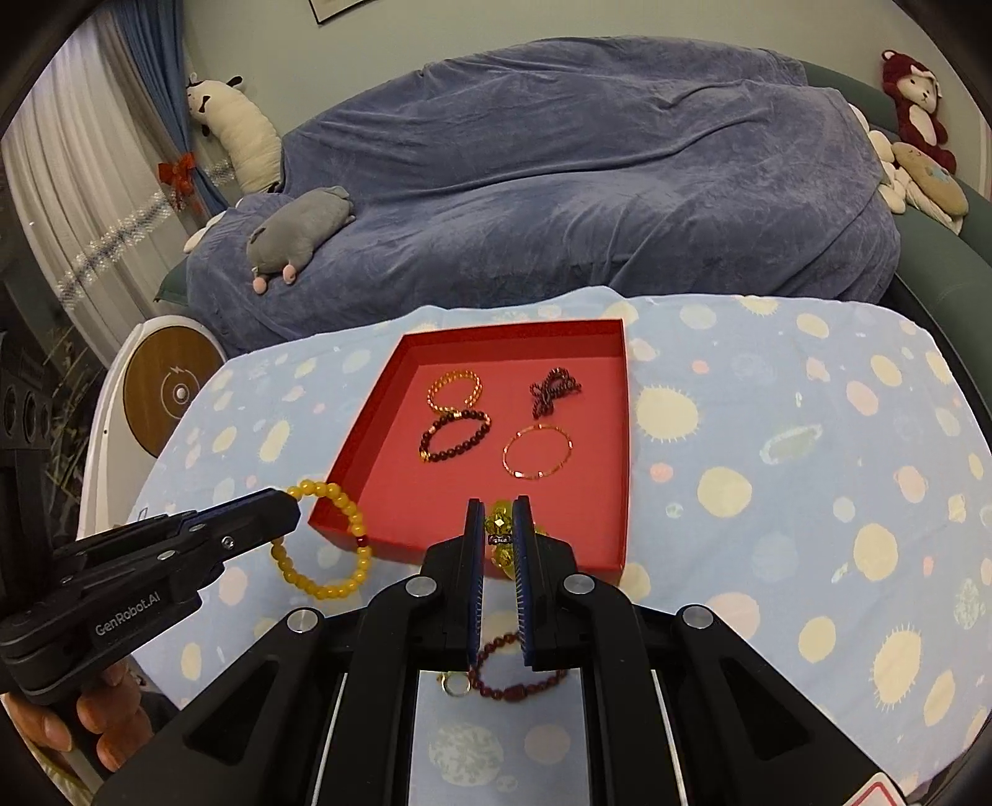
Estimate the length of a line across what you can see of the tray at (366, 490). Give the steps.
Real size ≈ 25.3 cm
Opposite edges: (343, 444), (629, 450)
Size in the image = sqrt((629 - 343)^2 + (450 - 444)^2) = 286 px
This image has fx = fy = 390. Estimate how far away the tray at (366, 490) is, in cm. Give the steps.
Distance = focal length * real size / size in the image = 390 * 25.3 / 286 = 34.5 cm
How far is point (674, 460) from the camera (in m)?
0.293
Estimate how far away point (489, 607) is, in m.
0.253
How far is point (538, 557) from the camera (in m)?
0.091
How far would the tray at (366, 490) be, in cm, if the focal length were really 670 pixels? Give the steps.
Distance = focal length * real size / size in the image = 670 * 25.3 / 286 = 59.3 cm
